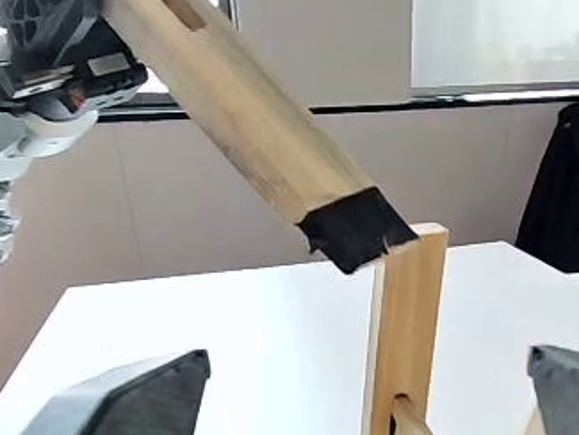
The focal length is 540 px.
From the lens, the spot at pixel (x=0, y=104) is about thirty-three centimetres away.
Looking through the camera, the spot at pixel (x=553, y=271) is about seventy-nine centimetres away.
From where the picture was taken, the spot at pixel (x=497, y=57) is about one hundred sixty-three centimetres away.
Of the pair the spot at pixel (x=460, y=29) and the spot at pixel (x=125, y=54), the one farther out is the spot at pixel (x=460, y=29).
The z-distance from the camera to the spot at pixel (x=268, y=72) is twenty-two centimetres.
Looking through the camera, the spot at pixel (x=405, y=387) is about twenty-five centimetres away.
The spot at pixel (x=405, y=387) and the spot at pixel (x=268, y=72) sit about fifteen centimetres from each other.
